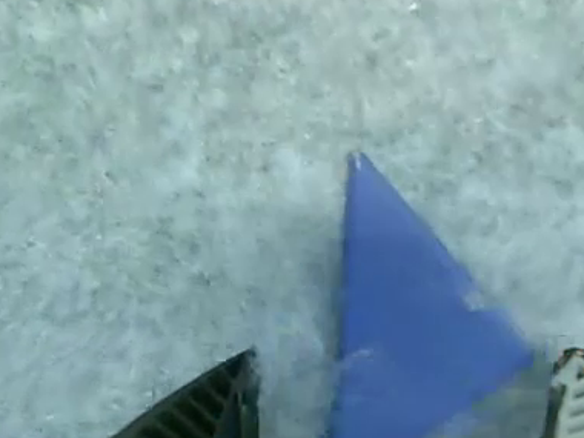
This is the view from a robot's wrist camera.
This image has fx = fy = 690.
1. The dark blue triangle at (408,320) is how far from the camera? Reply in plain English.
Approximately 11.4 centimetres.
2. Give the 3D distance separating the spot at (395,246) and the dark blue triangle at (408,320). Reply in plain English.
That's roughly 1.3 centimetres.
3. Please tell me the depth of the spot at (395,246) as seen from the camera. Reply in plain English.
Its depth is about 11.1 centimetres.
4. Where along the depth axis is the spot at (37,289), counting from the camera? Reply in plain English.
Estimated at 12.5 centimetres.
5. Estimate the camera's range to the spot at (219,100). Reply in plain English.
11.5 centimetres from the camera.
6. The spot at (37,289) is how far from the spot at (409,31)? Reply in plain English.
Roughly 7.8 centimetres.
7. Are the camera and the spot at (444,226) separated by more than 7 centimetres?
yes
